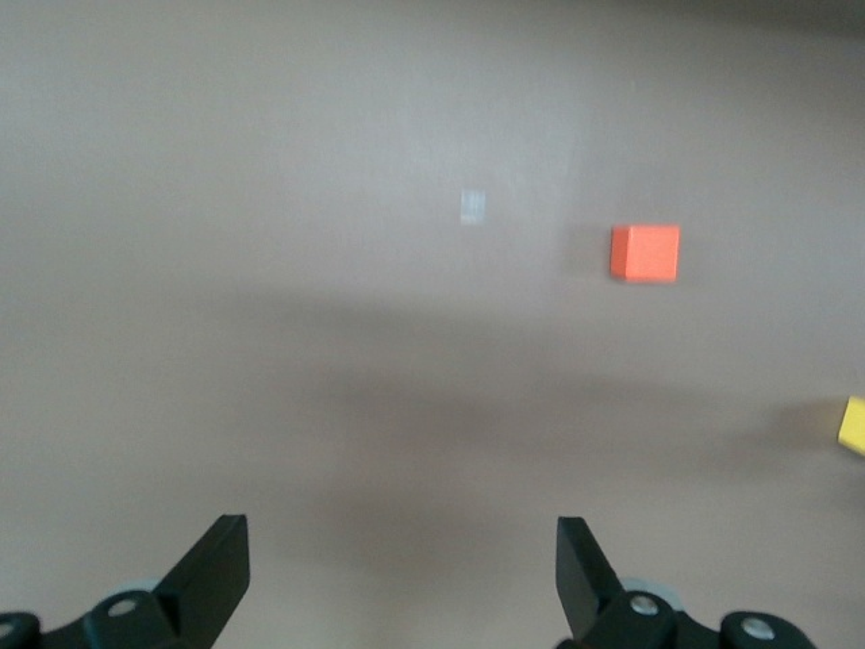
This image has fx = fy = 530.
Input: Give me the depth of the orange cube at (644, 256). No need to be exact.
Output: Around 50 cm
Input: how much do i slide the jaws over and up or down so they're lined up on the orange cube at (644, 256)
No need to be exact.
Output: 21 cm right, 10 cm up
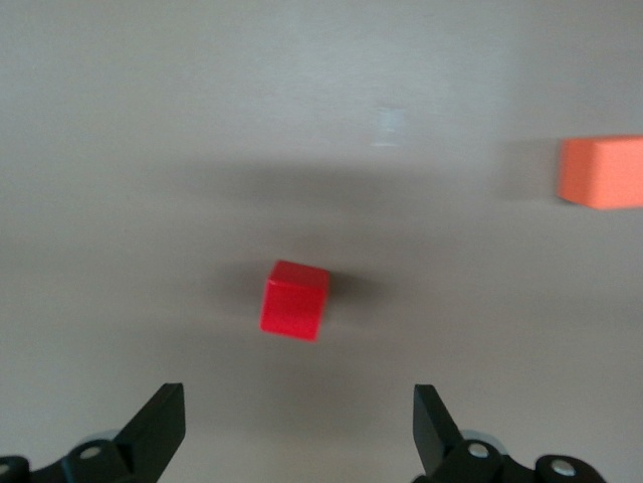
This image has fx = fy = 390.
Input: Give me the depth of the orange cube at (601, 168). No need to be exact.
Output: Around 28 cm
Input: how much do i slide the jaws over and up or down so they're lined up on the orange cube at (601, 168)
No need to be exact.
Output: 21 cm right, 11 cm up
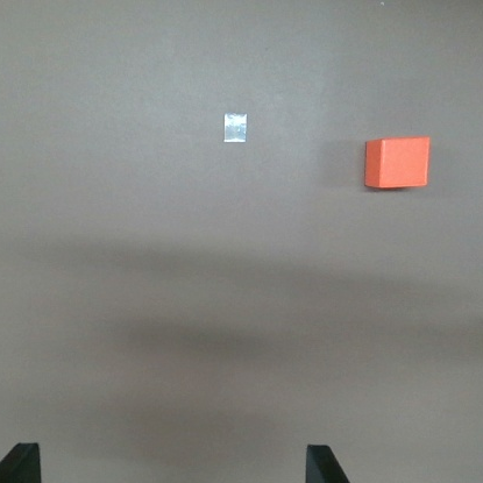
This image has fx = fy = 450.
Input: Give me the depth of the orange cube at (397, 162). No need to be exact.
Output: Around 46 cm
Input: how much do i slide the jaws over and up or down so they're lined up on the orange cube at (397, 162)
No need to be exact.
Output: 21 cm right, 16 cm up
